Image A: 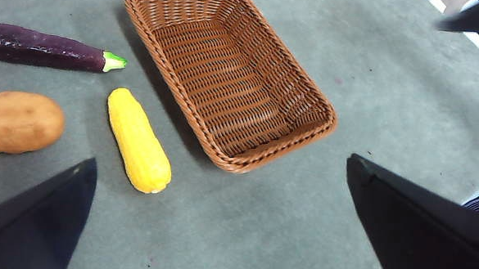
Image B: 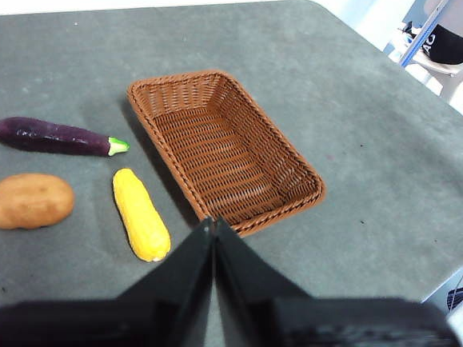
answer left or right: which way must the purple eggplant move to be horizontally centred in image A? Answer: Right.
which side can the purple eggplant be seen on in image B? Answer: Left.
